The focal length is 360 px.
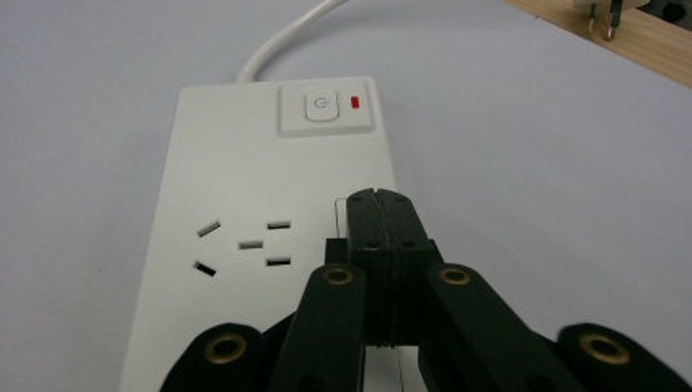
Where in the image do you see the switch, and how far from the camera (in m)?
(323,105), 0.142 m

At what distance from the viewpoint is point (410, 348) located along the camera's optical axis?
86mm

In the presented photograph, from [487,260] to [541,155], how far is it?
6.2cm

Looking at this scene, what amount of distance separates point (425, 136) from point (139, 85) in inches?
5.91

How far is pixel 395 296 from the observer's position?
7.1 cm

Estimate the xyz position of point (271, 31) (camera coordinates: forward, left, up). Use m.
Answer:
(0.208, 0.043, 0.097)

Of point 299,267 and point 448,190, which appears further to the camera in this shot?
point 448,190

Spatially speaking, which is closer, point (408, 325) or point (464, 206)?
point (408, 325)

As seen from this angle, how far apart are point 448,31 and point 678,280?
0.536 feet

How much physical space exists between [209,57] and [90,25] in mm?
83

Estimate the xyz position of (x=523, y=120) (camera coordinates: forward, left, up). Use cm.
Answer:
(17.5, -8.8, 3.8)

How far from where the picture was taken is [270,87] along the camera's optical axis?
0.493 ft

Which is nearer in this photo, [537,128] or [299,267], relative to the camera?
[299,267]

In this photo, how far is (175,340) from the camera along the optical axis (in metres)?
0.100

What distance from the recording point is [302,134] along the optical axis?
0.450 ft

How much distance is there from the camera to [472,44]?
0.203 meters

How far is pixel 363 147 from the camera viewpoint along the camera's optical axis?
13.4cm

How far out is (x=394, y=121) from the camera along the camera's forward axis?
17.4cm
